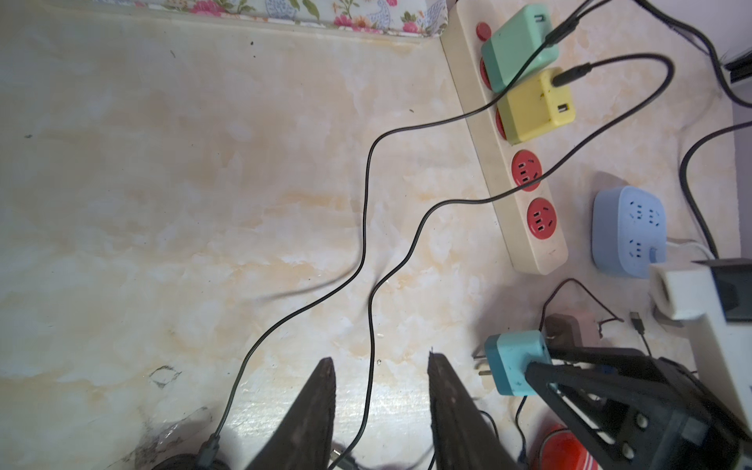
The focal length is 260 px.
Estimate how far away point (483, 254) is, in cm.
25.9
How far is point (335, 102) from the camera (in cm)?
21.6
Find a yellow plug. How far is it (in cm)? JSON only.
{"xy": [536, 108], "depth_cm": 20.1}
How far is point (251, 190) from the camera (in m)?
0.188
